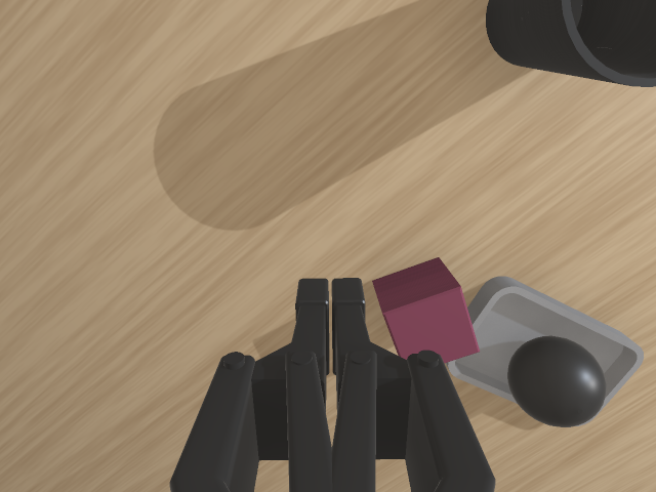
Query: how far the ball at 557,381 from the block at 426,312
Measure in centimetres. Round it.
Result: 9 centimetres
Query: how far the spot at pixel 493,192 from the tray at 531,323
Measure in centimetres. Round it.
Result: 10 centimetres
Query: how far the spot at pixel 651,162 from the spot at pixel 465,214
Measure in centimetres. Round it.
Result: 12 centimetres
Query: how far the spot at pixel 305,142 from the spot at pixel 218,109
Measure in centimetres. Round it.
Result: 5 centimetres
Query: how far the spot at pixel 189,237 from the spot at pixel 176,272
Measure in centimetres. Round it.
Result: 3 centimetres
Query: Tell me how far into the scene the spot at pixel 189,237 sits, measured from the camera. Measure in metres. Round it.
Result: 0.27 metres
